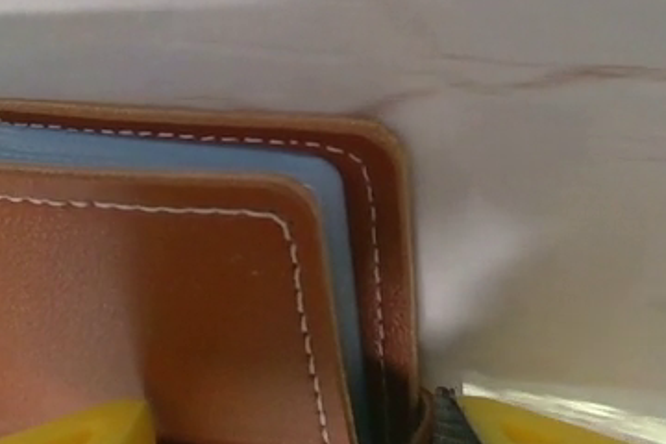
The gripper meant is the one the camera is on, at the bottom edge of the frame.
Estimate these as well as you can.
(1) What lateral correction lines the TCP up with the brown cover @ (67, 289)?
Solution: Compared with the fingertips, the brown cover @ (67, 289) sits off to the side by 2.7 cm left.
